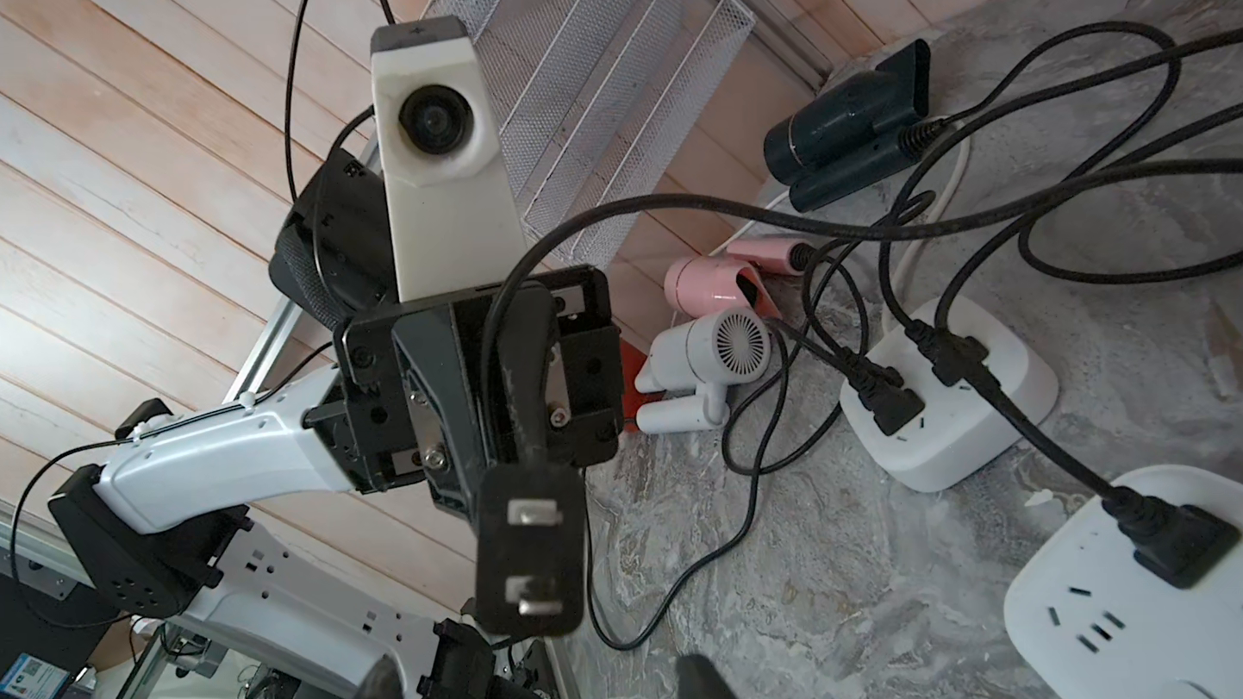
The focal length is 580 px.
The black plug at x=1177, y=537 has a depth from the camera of 21.0 cm.
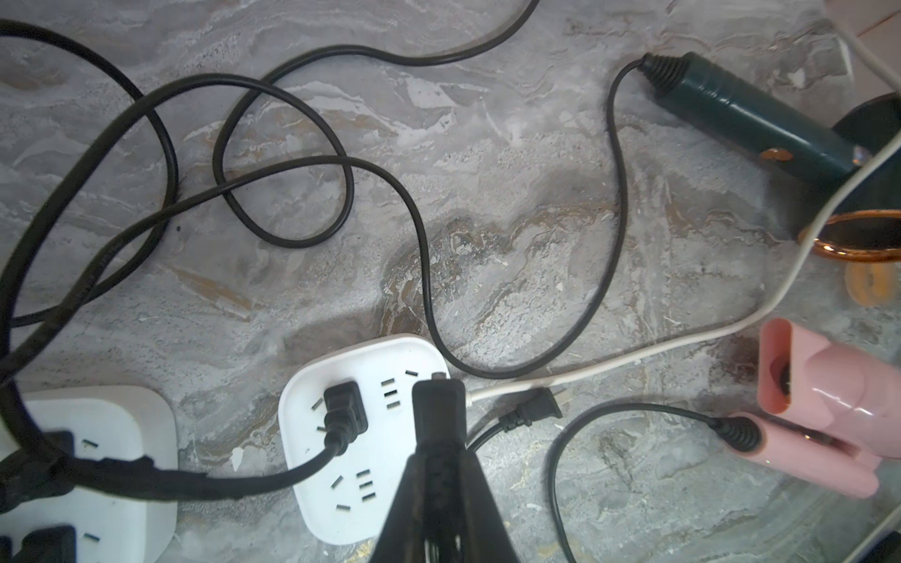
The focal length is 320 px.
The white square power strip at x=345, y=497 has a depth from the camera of 17.1 cm.
